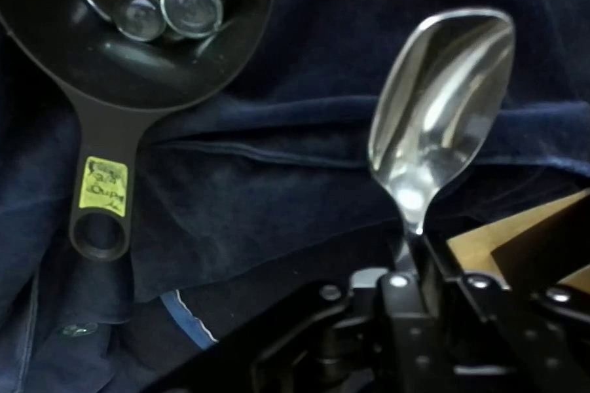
the silver spoon seen at (445, 86) overall length - 2.5 inches.
the silver spoon seen at (445, 86) real width - 1.4 inches.
the cardboard box seen at (568, 242) ↔ the black pan seen at (128, 82) distance - 6.8 inches.
